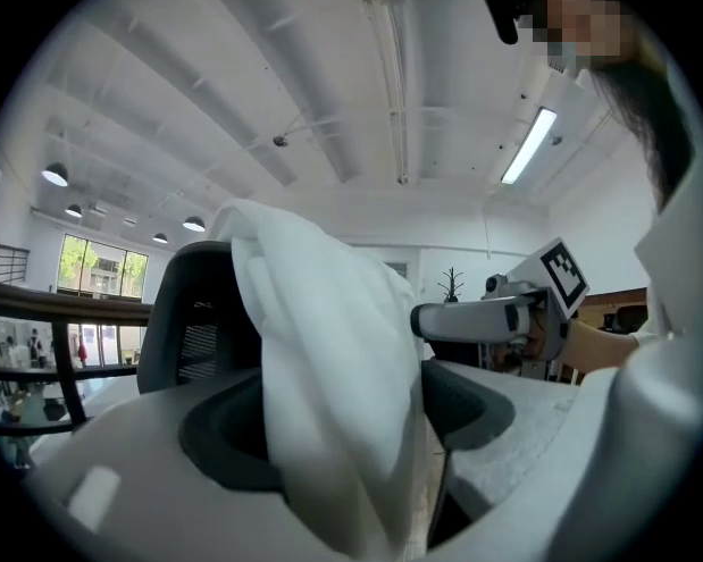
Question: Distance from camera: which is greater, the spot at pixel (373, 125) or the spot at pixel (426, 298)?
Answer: the spot at pixel (426, 298)

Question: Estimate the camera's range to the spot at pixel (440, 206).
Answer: 2.7 m

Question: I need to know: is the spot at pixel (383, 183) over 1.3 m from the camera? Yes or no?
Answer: yes

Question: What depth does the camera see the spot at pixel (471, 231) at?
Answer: 2.5 m

